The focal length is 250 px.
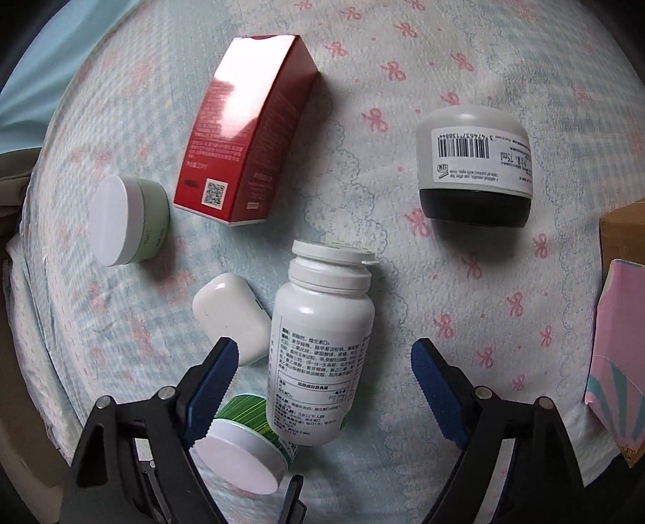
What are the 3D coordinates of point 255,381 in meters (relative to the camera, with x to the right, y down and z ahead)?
(-0.050, 0.078, 0.166)

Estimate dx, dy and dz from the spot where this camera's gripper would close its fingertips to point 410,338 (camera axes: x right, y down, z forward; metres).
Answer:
(0.050, 0.000, 0.006)

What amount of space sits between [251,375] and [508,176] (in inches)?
7.48

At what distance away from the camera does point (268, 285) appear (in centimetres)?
15.0

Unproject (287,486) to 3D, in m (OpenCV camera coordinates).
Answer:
(-0.038, 0.222, 0.188)

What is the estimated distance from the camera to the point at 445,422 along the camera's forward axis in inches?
2.72

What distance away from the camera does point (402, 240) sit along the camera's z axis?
0.13 meters

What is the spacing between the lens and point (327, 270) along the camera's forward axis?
0.10 m

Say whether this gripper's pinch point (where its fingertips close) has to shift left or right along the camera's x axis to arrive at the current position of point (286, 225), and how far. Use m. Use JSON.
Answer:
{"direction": "left", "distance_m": 0.022}

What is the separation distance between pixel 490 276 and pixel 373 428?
13.0 centimetres

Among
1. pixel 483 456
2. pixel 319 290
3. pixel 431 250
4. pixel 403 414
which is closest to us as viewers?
pixel 483 456

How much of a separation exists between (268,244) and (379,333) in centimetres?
8.4

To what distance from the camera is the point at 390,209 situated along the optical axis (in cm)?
12.4

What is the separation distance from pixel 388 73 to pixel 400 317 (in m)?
0.14

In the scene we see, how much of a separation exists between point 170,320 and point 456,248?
21.2cm

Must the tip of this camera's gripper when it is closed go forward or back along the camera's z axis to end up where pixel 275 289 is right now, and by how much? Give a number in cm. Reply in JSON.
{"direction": "forward", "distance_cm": 2.0}

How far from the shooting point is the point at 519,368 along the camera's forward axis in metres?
0.12

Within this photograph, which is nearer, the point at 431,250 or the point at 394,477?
the point at 431,250

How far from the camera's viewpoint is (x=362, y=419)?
0.15 metres

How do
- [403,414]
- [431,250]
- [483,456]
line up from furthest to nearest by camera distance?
[403,414] > [431,250] > [483,456]

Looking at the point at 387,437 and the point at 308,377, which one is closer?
the point at 308,377

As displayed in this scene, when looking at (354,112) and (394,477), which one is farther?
(394,477)

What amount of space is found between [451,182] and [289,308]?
0.272ft

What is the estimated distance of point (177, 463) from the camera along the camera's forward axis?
0.04 meters

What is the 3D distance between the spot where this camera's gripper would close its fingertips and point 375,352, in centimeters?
3.4

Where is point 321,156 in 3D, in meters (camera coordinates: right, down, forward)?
(-0.001, -0.066, 0.126)

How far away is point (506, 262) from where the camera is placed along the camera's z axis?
0.367 ft
